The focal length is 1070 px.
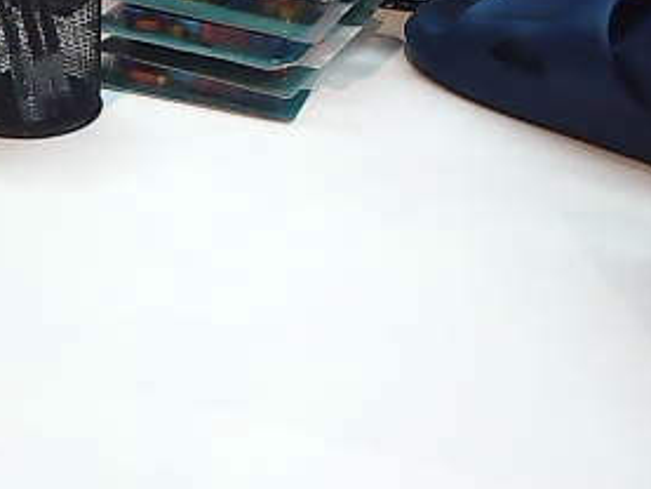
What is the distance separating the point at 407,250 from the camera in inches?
19.57

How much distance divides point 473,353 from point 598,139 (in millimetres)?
222

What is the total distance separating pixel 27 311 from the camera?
42.2 cm

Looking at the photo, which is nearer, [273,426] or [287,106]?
[273,426]

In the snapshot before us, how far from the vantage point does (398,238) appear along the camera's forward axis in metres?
0.506

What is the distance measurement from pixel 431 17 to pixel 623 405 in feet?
1.102

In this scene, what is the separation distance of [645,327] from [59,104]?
30.5 cm

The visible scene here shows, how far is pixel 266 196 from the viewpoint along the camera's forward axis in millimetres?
524

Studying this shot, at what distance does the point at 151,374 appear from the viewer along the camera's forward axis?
40.0 centimetres

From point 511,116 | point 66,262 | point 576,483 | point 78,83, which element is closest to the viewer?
point 576,483

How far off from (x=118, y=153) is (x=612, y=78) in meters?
0.268

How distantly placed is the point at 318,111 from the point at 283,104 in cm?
2.1

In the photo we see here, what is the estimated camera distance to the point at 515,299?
47.4 centimetres

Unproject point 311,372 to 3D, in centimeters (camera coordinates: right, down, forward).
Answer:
(-0.6, 4.8, 41.3)

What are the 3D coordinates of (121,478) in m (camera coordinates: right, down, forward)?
(-0.067, 0.076, 0.354)

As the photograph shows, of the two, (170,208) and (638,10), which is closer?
(170,208)

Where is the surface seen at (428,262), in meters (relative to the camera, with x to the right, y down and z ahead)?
(0.046, 0.007, 0.491)

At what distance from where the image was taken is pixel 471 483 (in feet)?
1.234

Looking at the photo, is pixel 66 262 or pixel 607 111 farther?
pixel 607 111

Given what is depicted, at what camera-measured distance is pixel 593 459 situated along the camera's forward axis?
1.296 ft

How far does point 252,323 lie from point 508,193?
18.0cm

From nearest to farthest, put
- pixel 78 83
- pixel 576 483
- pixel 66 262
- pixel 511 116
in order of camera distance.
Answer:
pixel 576 483
pixel 66 262
pixel 78 83
pixel 511 116

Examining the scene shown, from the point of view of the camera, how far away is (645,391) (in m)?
0.432
